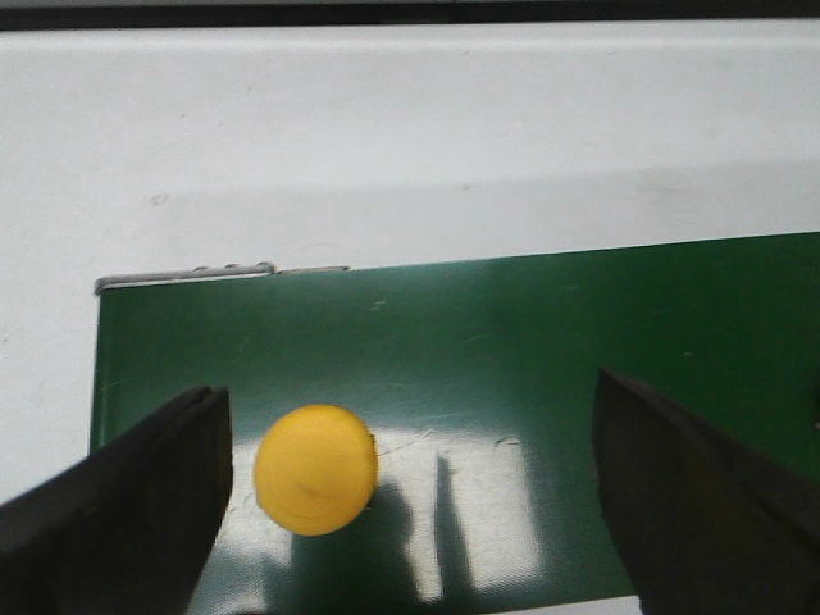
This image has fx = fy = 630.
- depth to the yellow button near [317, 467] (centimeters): 16.9
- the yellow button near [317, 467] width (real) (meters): 0.033
